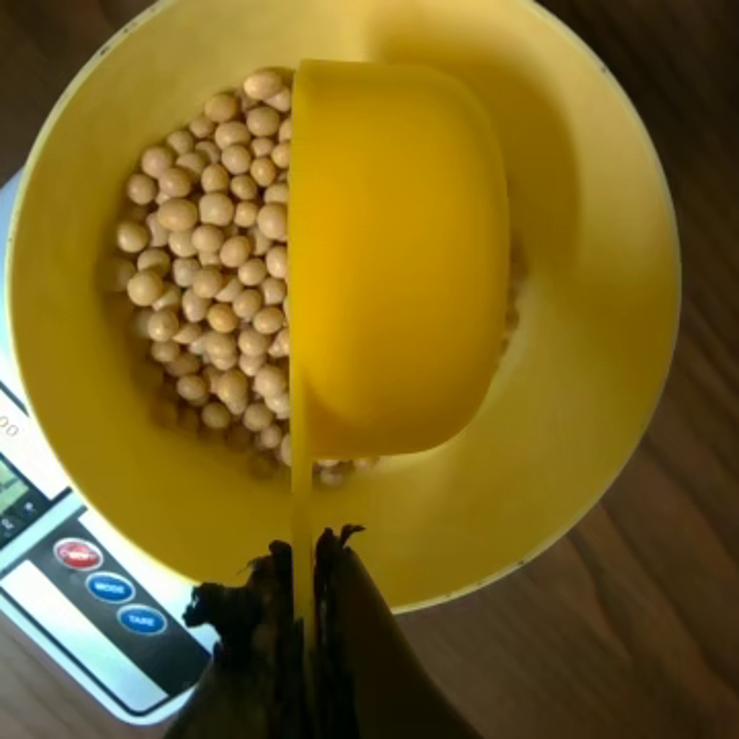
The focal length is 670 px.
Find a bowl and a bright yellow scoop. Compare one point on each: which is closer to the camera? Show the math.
Bowl: at (460, 506), depth ≈ 14.5 cm
Bright yellow scoop: at (397, 183), depth ≈ 8.7 cm
Depths: 8.7 < 14.5
Answer: bright yellow scoop
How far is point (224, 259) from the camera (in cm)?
14.2
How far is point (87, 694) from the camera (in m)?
0.235
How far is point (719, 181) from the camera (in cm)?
18.9
